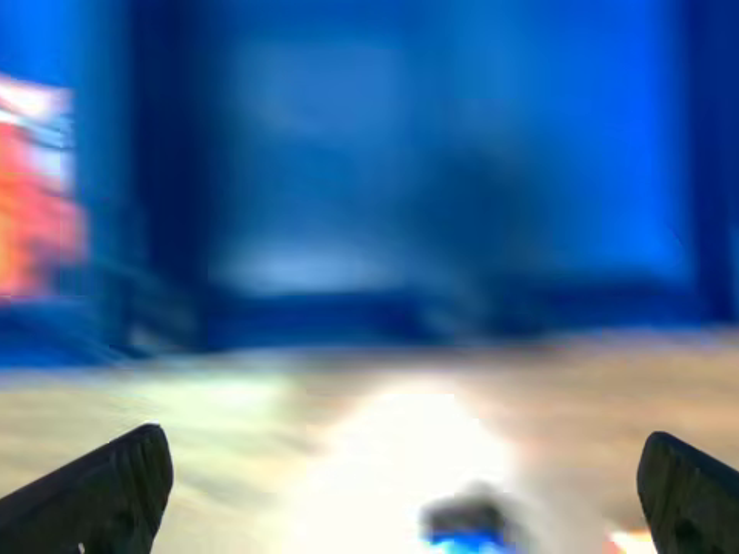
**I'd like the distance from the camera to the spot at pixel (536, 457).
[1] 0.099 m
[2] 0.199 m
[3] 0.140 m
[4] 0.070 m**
2

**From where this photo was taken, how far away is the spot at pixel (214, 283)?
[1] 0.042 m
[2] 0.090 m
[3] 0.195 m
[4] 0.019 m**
3

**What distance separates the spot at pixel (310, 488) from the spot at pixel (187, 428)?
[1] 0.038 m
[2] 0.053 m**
2

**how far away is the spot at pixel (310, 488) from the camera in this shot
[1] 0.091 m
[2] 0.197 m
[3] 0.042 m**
2

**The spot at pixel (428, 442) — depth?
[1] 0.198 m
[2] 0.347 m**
1

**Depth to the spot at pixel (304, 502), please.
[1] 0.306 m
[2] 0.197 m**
2

